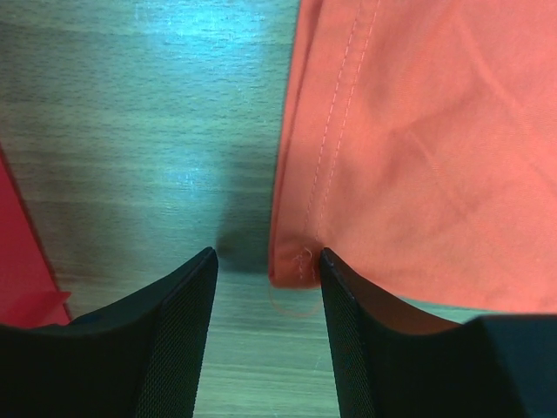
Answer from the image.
Operator: Quick one: depth of the surface at (291,232)?
Robot: 5.8 inches
Operator: Is the surface at (267,349) or the surface at (492,56) the nearer one?
Robot: the surface at (492,56)
Operator: depth from camera for the surface at (345,379)
Robot: 3.4 inches
Operator: Camera-to-surface at (277,49) range?
Robot: 4.6 inches
Operator: Need depth of the surface at (465,179) from the camera.
Robot: 5.3 inches
Operator: How far away does the surface at (389,22) sit from the point where this was shot?
Robot: 4.4 inches
